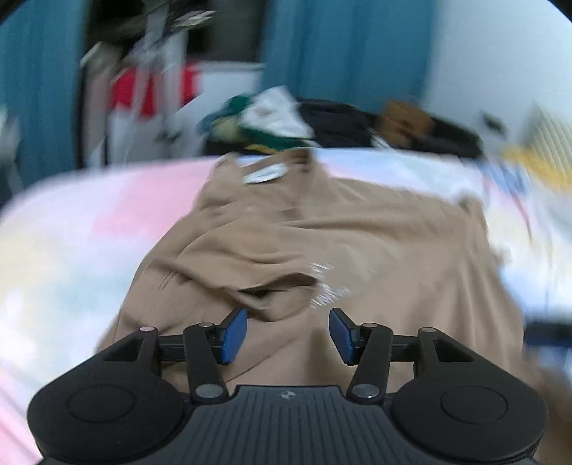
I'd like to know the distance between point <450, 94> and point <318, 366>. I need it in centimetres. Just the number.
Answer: 209.4
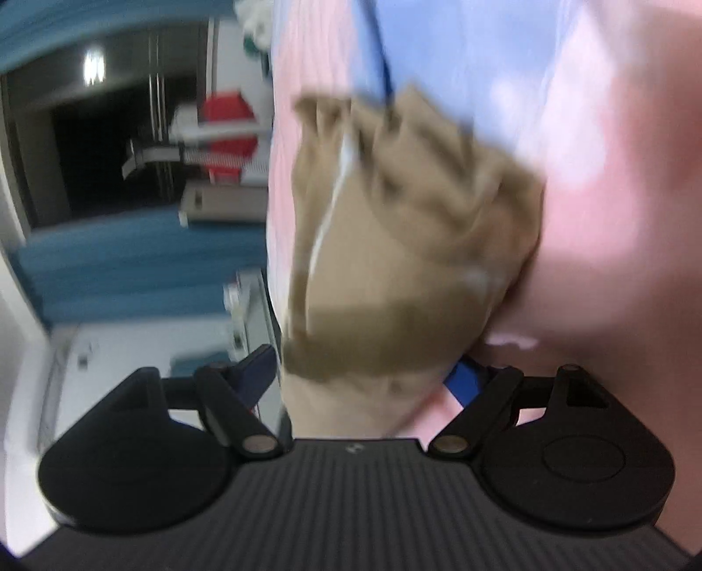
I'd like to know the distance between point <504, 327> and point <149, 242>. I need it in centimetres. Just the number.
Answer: 208.7
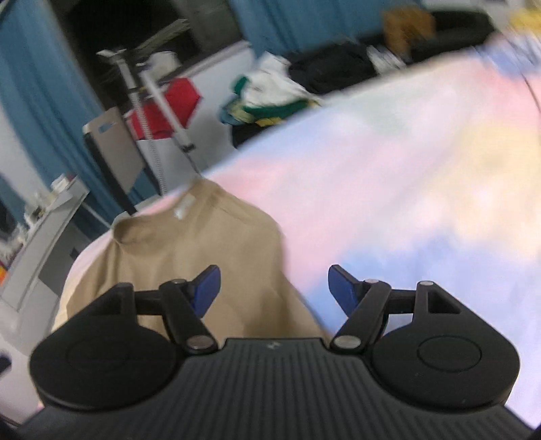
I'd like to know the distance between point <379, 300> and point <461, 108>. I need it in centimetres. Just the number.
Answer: 41.2
